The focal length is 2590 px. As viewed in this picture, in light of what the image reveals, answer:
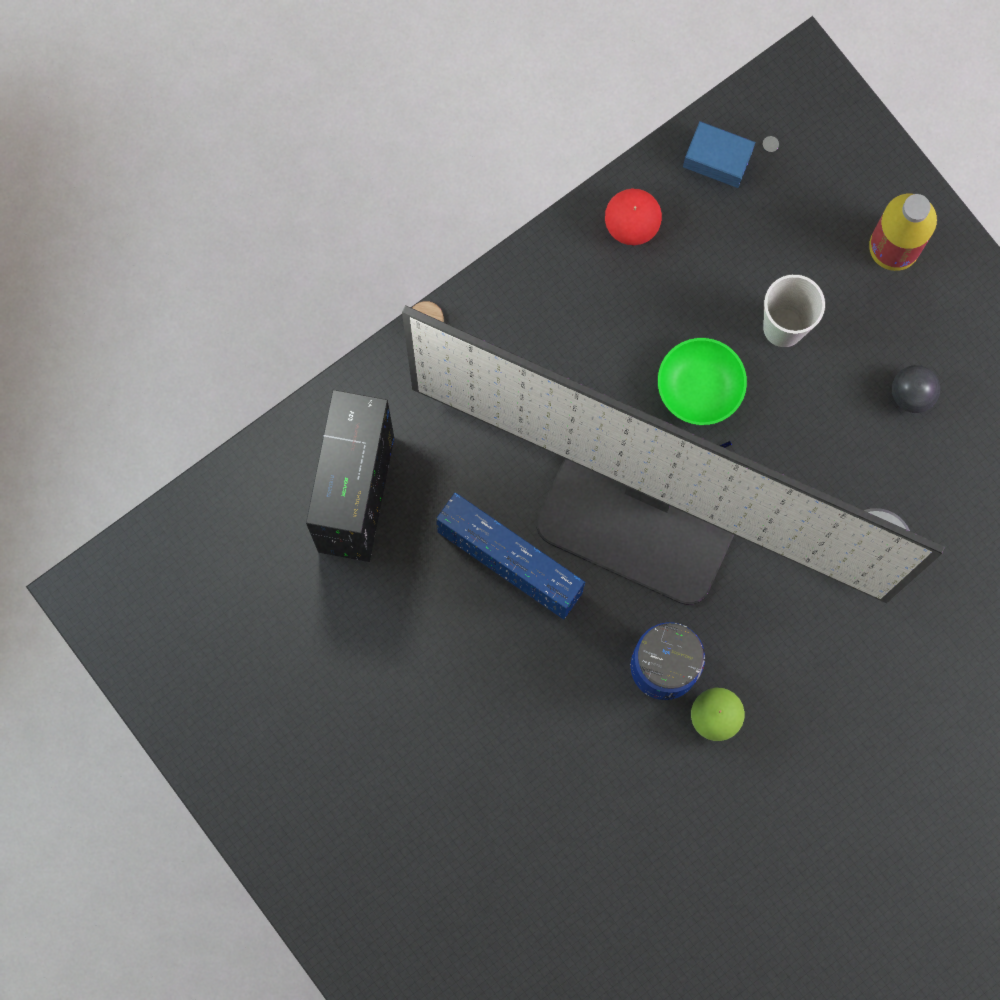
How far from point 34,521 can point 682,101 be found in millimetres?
1178

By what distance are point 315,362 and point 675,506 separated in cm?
110.7

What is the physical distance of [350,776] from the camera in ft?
9.89

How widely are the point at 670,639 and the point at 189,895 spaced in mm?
1150

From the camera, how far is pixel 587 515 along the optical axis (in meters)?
3.06

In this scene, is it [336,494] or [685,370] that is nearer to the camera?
[336,494]

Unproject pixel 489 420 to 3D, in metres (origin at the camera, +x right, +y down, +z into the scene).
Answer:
(-0.012, -0.090, 2.952)

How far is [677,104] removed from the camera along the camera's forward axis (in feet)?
13.11

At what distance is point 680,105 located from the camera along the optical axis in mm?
3997

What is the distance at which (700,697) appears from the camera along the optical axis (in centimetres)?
299.2

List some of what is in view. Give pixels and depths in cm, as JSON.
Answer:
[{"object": "block", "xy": [718, 154], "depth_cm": 310.5}, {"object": "bottle", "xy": [903, 231], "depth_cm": 299.7}]

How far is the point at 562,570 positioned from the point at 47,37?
1528 mm

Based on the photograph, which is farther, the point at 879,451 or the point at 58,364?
the point at 58,364

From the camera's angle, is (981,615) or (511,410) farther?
(981,615)

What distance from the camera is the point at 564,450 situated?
115.16 inches

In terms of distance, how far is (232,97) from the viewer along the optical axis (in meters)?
4.00

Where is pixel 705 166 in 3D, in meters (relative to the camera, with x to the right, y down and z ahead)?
(0.246, -0.400, 3.109)

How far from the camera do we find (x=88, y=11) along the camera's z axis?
4019mm
